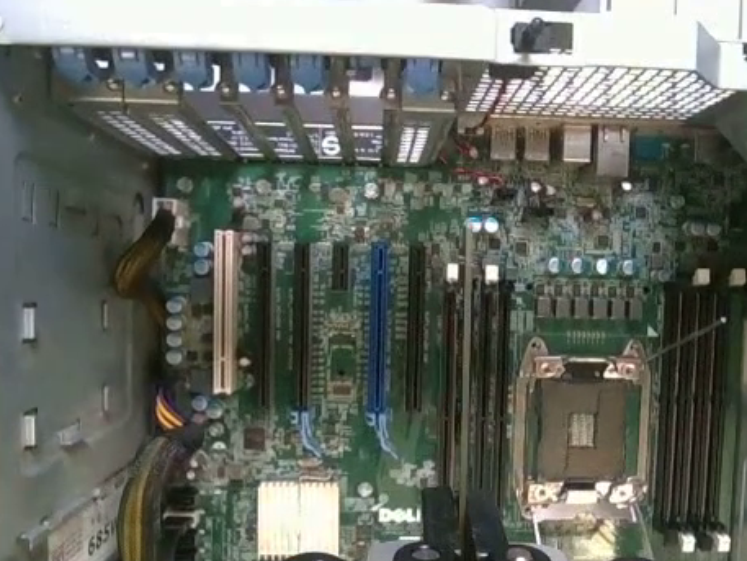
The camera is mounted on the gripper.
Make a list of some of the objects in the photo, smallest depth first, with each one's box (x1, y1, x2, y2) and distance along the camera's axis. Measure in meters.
white heat sink: [466, 65, 731, 121]; 0.242 m
black cable bundle: [113, 208, 175, 322]; 0.285 m
black memory slot: [330, 242, 350, 291]; 0.344 m
black memory slot: [255, 242, 276, 409]; 0.346 m
black memory slot: [293, 244, 312, 411]; 0.347 m
black memory slot: [405, 245, 427, 412]; 0.349 m
blue expansion slot: [366, 242, 391, 415]; 0.349 m
black memory slot: [438, 285, 459, 487]; 0.353 m
white heat sink: [257, 481, 340, 559]; 0.355 m
black memory slot: [471, 285, 497, 491]; 0.355 m
black memory slot: [490, 283, 512, 507]; 0.355 m
black memory slot: [675, 291, 700, 527]; 0.357 m
black memory slot: [687, 291, 718, 530]; 0.358 m
black memory slot: [706, 294, 731, 527]; 0.361 m
black memory slot: [652, 286, 680, 530]; 0.366 m

